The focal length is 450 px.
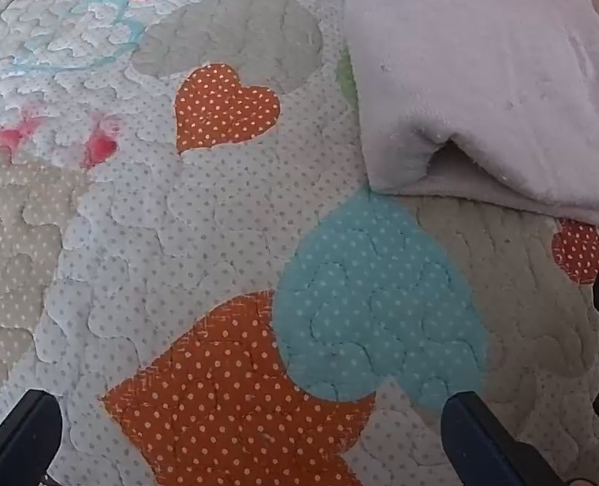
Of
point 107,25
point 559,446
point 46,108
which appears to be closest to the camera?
point 559,446

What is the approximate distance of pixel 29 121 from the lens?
0.678ft

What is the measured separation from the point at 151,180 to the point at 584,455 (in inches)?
8.86

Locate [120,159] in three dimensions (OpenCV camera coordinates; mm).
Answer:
(-83, -40, 197)

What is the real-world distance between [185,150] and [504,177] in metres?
0.141

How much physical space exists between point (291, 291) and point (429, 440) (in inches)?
3.05

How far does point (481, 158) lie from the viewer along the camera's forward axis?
0.163 meters

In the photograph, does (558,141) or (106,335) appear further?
(558,141)

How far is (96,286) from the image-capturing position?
167 millimetres

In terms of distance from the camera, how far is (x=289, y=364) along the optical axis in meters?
0.160

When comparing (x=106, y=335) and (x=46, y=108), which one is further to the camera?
(x=46, y=108)

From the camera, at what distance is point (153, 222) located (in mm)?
182

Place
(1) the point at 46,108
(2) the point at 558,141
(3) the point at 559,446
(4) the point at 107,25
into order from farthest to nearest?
1. (4) the point at 107,25
2. (1) the point at 46,108
3. (2) the point at 558,141
4. (3) the point at 559,446

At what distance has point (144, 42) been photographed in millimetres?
248

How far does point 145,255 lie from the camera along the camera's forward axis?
0.175 m

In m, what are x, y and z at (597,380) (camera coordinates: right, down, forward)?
(0.133, 0.057, 0.161)

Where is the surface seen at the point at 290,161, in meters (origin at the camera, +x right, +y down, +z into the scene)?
(-0.004, -0.037, 0.203)

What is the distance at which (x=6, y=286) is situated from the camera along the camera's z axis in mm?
162

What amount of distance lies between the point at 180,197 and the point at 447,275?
0.384 ft

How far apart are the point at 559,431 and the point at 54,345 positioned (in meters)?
0.207

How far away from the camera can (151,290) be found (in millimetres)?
169

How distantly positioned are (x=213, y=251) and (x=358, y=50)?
0.364 feet
